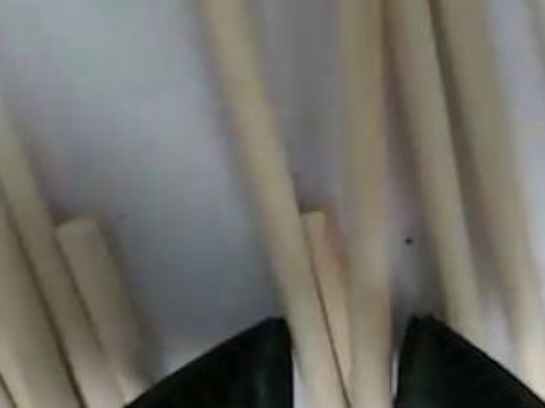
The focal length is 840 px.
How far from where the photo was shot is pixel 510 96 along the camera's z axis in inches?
5.10

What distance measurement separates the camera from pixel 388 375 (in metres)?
0.132

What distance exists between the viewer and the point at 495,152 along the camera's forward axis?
0.425ft

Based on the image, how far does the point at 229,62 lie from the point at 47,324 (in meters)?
0.050

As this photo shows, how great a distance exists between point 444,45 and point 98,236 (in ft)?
0.198

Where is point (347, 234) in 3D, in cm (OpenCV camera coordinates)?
(1.2, 0.5, 13.3)

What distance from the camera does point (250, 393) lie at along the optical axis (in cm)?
11.9

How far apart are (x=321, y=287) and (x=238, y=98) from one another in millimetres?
33

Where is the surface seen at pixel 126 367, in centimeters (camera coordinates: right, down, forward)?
(-2.3, 2.6, 13.7)

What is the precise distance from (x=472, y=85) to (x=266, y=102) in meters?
0.031

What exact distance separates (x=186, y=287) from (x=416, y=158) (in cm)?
4.2

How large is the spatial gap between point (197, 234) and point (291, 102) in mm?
26

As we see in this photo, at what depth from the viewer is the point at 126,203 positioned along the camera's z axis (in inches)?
5.20

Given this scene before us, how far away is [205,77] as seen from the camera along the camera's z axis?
0.127 meters

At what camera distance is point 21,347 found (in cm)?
13.5

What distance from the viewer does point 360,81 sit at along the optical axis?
126 millimetres

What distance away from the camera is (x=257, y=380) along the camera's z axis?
0.390 ft

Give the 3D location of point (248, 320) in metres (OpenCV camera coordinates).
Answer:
(-0.004, 0.019, 0.139)
